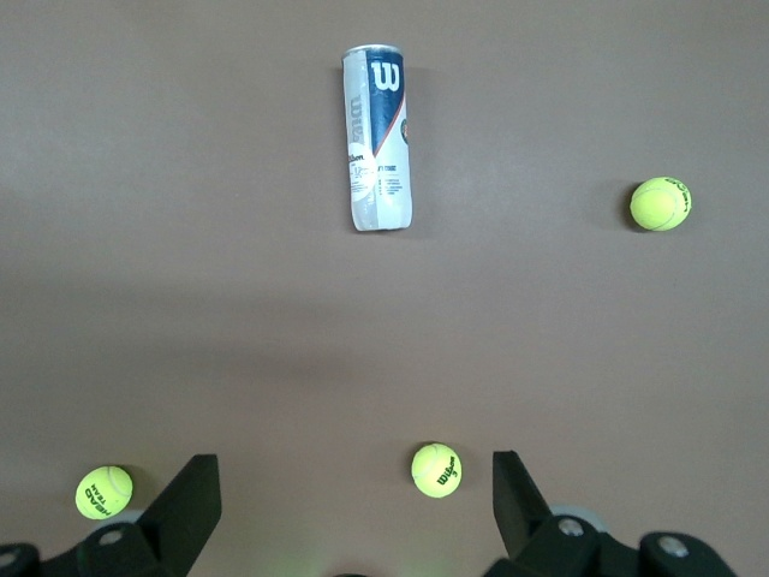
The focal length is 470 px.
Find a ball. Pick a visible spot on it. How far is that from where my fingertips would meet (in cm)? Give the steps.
Where the fingertips would meet: at (356, 459), depth: about 16.4 cm
Ball: at (436, 468), depth: about 61.3 cm
Forward = object depth - fingertip depth = 61.3 - 16.4 = 44.9 cm
Right of the fingertips: about 7.6 cm
Down from the fingertips: about 17.5 cm
Distance = sqrt(forward^2 + right^2 + down^2) = sqrt(44.9^2 + 7.6^2 + 17.5^2) = 48.8 cm
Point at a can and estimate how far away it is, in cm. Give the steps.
Position in the image: (373, 66)
Edges: (372, 44), (382, 229)
Span in the image = sqrt((382 - 372)^2 + (229 - 44)^2) = 185 px
Real span: about 21.1 cm
Distance from the camera = focal length * real span / span in the image = 470 * 21.1 / 185 = 53.6 cm
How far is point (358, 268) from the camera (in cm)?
63.3
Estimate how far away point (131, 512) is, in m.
0.682
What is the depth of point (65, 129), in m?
0.607
